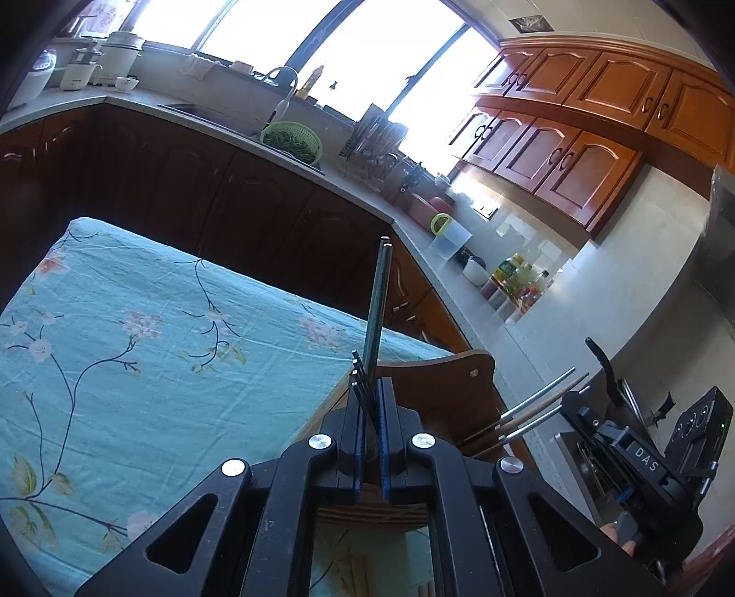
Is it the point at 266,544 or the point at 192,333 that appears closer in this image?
the point at 266,544

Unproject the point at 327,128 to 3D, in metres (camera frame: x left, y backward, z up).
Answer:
(0.243, -1.320, 1.034)

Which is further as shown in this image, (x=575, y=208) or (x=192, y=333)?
(x=575, y=208)

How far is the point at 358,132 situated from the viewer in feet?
4.38

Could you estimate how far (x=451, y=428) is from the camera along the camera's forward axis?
0.21m

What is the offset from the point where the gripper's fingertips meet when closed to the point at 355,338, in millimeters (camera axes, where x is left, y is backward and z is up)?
(23, -305, -3)

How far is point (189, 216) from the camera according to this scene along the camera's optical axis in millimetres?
948

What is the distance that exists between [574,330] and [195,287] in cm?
100.4

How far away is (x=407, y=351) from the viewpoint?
504 mm

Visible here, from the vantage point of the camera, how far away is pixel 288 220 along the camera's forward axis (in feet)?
3.62

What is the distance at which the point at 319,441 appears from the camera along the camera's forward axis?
77 millimetres

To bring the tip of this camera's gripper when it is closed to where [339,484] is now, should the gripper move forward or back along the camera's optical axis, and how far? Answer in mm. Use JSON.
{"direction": "back", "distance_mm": 64}

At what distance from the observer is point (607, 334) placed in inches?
25.65

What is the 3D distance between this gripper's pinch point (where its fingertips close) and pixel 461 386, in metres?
0.09

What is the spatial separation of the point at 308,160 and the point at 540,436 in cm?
137.6

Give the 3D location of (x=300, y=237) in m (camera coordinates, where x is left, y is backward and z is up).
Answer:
(0.304, -1.163, 0.332)

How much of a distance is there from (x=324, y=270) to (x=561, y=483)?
1.20 m

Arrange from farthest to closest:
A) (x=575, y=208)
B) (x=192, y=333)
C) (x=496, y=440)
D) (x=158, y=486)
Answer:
(x=575, y=208)
(x=192, y=333)
(x=496, y=440)
(x=158, y=486)

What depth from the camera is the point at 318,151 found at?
47.14 inches

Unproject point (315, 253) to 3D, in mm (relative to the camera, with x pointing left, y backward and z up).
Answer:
(248, -1228, 273)

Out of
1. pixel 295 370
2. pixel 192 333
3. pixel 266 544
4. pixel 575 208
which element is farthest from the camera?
pixel 575 208

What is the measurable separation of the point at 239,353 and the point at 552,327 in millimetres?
953

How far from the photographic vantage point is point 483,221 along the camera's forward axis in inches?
61.01

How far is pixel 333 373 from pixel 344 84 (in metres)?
1.55

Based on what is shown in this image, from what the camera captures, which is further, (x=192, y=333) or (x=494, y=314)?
(x=494, y=314)

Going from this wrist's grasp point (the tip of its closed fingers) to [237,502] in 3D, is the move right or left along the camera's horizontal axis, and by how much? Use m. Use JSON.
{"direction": "left", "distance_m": 0.032}

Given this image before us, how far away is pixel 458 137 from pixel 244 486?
1970mm
